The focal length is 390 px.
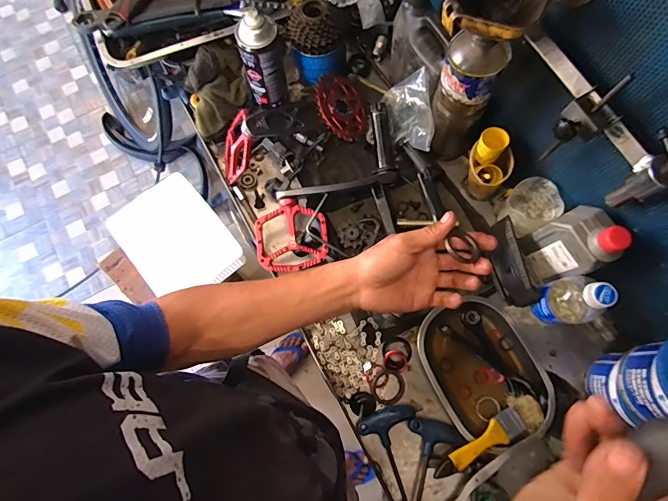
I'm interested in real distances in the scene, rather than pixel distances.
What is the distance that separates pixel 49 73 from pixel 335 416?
79.62 inches

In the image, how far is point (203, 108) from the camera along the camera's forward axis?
0.67 meters

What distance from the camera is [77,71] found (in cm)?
183.9

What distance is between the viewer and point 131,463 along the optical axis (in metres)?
0.23

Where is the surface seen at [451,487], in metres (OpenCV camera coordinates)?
(0.168, 0.340, 0.556)

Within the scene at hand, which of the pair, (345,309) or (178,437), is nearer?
(178,437)

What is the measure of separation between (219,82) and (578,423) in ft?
2.25

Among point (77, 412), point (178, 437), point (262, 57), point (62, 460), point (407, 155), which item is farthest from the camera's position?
point (407, 155)

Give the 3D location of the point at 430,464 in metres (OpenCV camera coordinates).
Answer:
(0.136, 0.302, 0.549)

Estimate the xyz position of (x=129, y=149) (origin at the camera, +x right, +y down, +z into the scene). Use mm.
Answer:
(-900, -446, 1714)

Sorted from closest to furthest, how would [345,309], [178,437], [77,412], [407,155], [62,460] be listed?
[62,460], [77,412], [178,437], [345,309], [407,155]

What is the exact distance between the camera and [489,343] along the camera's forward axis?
0.60 metres

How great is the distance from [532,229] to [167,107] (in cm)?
125.8

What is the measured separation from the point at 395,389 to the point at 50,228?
1712 millimetres

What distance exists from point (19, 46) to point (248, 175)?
2029 mm

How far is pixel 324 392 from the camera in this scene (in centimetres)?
134.8

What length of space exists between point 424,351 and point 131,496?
46.1 centimetres

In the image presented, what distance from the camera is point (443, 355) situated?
603 millimetres

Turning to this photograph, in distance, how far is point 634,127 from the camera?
1.359 feet

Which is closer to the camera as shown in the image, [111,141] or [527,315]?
[527,315]

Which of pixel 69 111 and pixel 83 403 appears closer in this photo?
pixel 83 403

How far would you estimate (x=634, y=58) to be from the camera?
1.275 ft

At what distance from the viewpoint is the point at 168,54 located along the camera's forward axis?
2.231 feet
